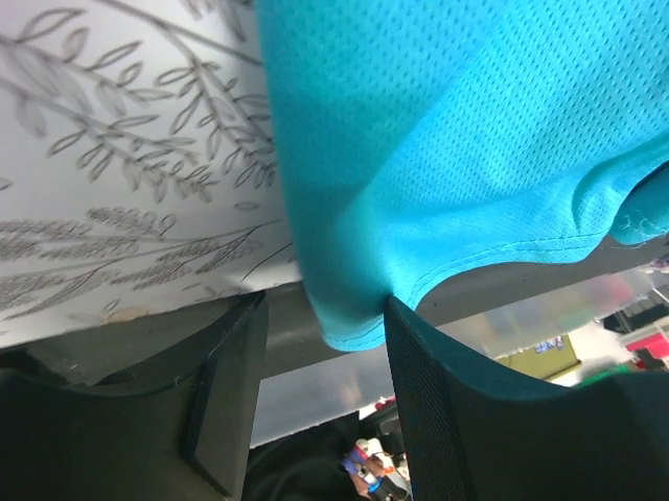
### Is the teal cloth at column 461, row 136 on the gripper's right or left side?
right

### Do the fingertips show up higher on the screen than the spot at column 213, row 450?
yes

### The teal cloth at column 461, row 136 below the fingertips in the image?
no

